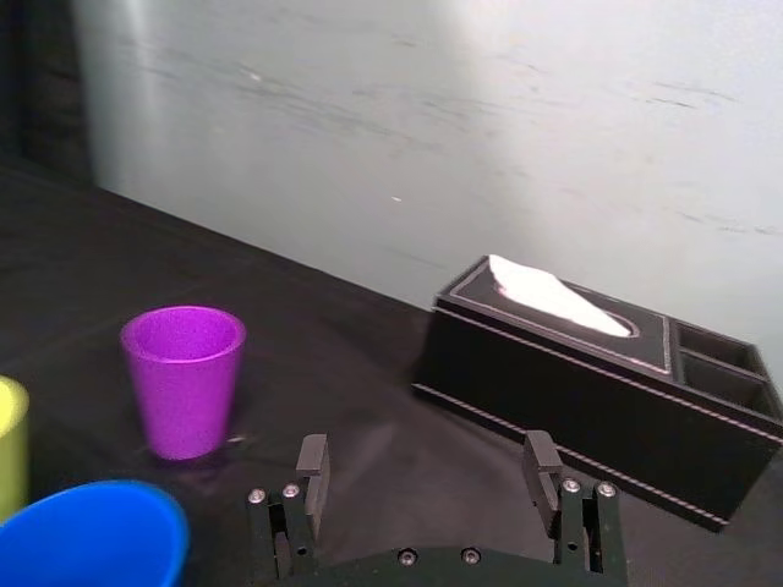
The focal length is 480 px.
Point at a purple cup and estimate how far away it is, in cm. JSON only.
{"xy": [185, 378], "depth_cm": 26.4}
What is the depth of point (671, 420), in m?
0.314
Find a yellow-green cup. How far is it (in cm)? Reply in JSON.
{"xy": [11, 448], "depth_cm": 20.8}
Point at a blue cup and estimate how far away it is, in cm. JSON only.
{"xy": [93, 539], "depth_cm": 18.7}
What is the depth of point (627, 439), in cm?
33.2
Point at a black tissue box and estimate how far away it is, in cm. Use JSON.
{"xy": [587, 378], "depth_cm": 33.0}
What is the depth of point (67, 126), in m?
0.848
